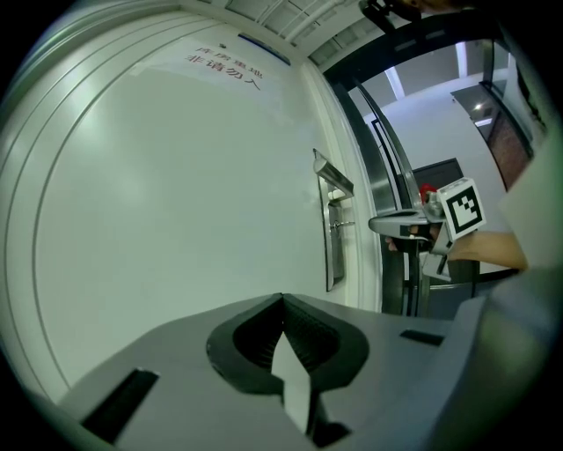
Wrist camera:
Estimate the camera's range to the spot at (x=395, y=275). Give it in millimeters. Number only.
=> 430
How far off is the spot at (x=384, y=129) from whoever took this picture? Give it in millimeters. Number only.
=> 1167
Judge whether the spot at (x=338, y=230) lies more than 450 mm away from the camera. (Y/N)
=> N
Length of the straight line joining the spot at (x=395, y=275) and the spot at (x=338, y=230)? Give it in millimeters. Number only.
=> 405
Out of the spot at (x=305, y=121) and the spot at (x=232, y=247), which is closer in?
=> spot at (x=232, y=247)
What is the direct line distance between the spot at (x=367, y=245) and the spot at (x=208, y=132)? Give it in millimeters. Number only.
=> 418
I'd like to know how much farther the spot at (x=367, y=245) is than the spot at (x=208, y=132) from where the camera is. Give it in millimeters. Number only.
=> 174
